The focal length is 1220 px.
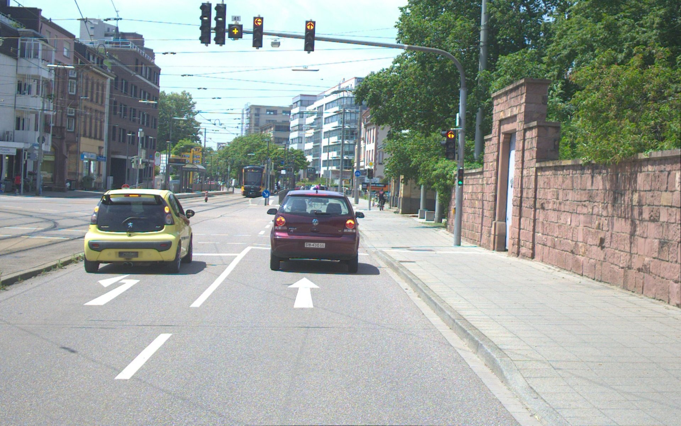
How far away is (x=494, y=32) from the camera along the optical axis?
42.5 meters

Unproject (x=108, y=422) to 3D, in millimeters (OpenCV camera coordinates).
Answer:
(-1499, 1387, 7922)

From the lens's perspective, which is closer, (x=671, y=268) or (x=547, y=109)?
(x=671, y=268)

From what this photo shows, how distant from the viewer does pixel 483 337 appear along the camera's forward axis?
11714 millimetres

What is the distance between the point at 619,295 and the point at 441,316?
3.17 meters

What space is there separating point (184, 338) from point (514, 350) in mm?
3460

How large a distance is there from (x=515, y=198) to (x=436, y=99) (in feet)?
49.1

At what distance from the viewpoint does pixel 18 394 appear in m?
8.83

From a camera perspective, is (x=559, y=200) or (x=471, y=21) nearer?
(x=559, y=200)

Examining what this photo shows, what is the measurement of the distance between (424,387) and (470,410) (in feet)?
2.67

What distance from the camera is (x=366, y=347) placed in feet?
38.8

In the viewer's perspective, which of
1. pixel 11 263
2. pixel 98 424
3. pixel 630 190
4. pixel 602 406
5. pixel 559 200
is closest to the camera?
pixel 98 424

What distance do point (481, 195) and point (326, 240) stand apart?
14.9 meters

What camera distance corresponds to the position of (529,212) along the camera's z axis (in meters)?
26.4

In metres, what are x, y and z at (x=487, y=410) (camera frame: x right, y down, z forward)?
(1.04, 1.41, 8.51)

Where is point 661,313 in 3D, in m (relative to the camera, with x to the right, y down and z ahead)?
(3.79, 1.22, 14.26)

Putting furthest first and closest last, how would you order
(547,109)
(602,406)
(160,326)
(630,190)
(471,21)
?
(471,21)
(547,109)
(630,190)
(160,326)
(602,406)

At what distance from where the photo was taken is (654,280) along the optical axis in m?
16.6

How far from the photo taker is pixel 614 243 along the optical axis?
1889 centimetres

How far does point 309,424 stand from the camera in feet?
26.1

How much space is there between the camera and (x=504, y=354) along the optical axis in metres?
10.5

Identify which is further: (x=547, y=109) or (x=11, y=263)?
(x=547, y=109)

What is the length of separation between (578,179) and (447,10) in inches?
932
